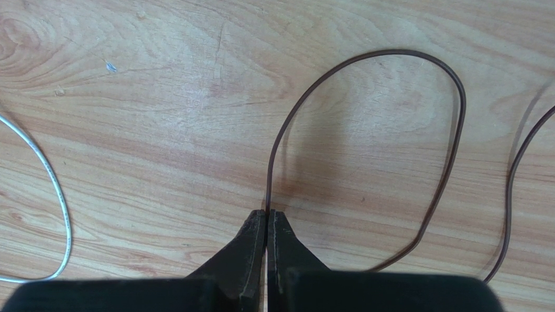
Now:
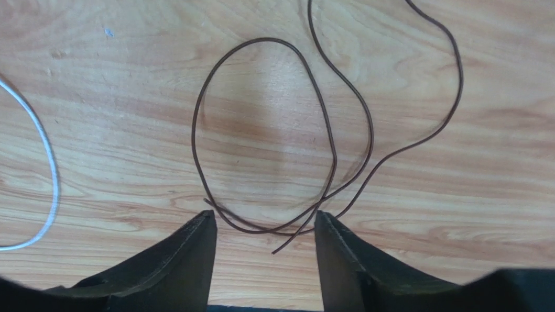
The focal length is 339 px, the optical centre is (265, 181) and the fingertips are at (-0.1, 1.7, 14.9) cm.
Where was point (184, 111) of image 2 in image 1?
[196, 158]
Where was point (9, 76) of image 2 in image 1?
[17, 115]
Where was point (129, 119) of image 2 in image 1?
[137, 164]
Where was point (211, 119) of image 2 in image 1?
[229, 168]
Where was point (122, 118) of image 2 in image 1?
[130, 162]
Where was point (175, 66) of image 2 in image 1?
[184, 105]
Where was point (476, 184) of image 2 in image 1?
out of view
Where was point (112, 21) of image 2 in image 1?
[114, 54]
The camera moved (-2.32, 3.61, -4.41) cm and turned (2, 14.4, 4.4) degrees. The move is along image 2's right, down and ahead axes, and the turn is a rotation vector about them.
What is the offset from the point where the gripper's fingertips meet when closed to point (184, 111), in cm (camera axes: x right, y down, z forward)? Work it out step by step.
Same point in image 1: (196, 158)
Lens distortion: small
With the camera's turn undone = (196, 158) rotated by (-2, -14.4, -4.4) degrees = (99, 178)
Parallax in x = 99 - 184 = -85 px
Pixels from centre = 99 - 265 = -166 px
Depth = (focal length · move right - pixels from centre · move ahead) / parallax = (339 · (-2.32) - (-166) · (-4.41)) / (-85) = (-786.48 - 732.06) / (-85) = -1518.54 / (-85) = 17.9 cm
Right of the camera = (x - centre x) · depth / focal length = (184 - 265) · 17.9 / 339 = -4.3 cm
Down from the camera = (y - centre y) · depth / focal length = (111 - 181) · 17.9 / 339 = -3.7 cm
From the fingertips = (right, down, depth) - fingertips = (-4.3, -3.7, 17.9) - (-0.1, 1.7, 14.9) = (-4.2, -5.4, 3.0) cm
Would closing now pinch that exact spot? no
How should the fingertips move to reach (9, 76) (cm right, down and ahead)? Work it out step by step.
Same point in image 1: (17, 115)
Lens distortion: small
With the camera's turn undone = (17, 115) rotated by (-2, -14.4, -4.4) degrees = (-151, 139)
Parallax in x = -151 - 9 = -160 px
Pixels from centre = -151 - 265 = -416 px
Depth = (focal length · move right - pixels from centre · move ahead) / parallax = (339 · (-2.32) - (-416) · (-4.41)) / (-160) = (-786.48 - 1834.56) / (-160) = -2621.04 / (-160) = 16.4 cm
Right of the camera ≈ -12.6 cm
Down from the camera ≈ -5.2 cm
From the fingertips = (right, down, depth) - fingertips = (-12.6, -5.2, 16.4) - (-0.1, 1.7, 14.9) = (-12.5, -6.9, 1.5) cm
Would closing now pinch that exact spot? no
